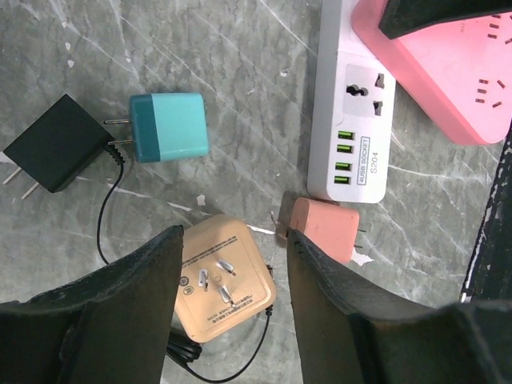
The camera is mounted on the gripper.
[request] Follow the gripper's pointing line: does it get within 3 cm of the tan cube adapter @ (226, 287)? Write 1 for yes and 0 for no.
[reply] 0
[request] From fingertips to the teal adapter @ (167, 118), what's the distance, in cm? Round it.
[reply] 10 cm
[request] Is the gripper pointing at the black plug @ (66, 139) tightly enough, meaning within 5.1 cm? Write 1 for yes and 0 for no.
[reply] 0
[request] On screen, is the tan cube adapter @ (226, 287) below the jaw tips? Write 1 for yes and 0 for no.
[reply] 1
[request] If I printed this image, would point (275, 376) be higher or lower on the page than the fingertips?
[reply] lower
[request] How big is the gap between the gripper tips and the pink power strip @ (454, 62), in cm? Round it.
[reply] 19 cm
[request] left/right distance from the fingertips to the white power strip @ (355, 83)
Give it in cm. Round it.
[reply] 8 cm right
